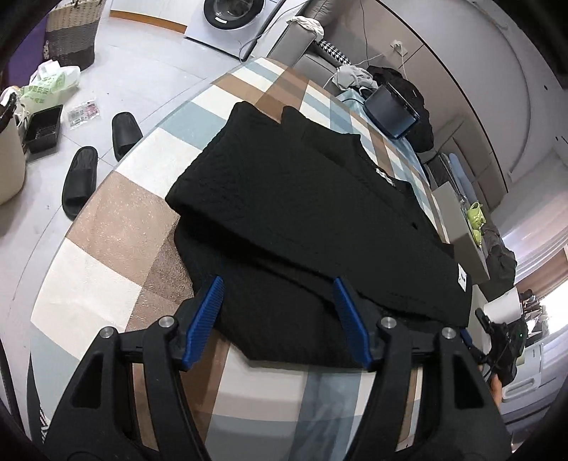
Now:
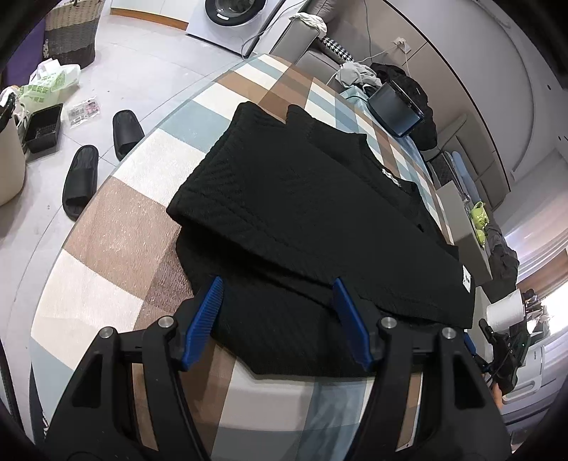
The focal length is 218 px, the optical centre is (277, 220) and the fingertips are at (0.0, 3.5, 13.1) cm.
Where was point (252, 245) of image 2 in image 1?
[247, 232]
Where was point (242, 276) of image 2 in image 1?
[239, 264]
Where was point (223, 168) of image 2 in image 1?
[219, 161]
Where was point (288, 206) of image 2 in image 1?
[281, 197]
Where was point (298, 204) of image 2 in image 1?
[291, 195]
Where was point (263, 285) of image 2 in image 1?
[261, 276]
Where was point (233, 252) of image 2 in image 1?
[229, 240]
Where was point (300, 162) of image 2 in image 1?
[293, 158]
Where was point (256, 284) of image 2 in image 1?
[254, 274]
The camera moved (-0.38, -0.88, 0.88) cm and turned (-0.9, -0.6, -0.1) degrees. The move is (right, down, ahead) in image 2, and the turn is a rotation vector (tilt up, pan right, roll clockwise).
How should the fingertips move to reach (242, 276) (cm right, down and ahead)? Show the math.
Same point in image 1: (239, 264)
Lens distortion: small
Without the rotation = (239, 264) rotated by (0.9, 0.6, 0.1) degrees = (241, 260)
Parallax in y = 260 - 276 = -16 px
Pixels from centre = 260 - 220 = 40 px
Depth = (focal length * move down - pixels from centre * move ahead) / parallax = (218 * (-0.88) - 40 * 0.88) / (-16) = (-191.84 - 35.2) / (-16) = -227.04 / (-16) = 14.2 cm
Right of the camera = (x - centre x) * depth / focal length = (242 - 277) * 14.2 / 218 = -2.3 cm
Down from the camera = (y - centre y) * depth / focal length = (276 - 220) * 14.2 / 218 = 3.6 cm
Offset = (right, down, depth) - fingertips = (-2.3, 3.6, 14.2) - (0.0, 3.5, 13.1) = (-2.3, 0.1, 1.1) cm
Between the fingers? maybe
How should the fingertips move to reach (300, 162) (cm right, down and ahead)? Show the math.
Same point in image 1: (293, 158)
Lens distortion: small
Without the rotation = (293, 158) rotated by (0.9, 0.6, 0.1) degrees = (295, 154)
Parallax in y = 154 - 162 = -8 px, too small to triangulate
Depth by eye: about 19.9 cm
Right of the camera: about 2.1 cm
Down from the camera: about -5.5 cm
Offset = (right, down, depth) - fingertips = (2.1, -5.5, 19.9) - (0.0, 3.5, 13.1) = (2.1, -9.0, 6.8) cm
Between the fingers? no
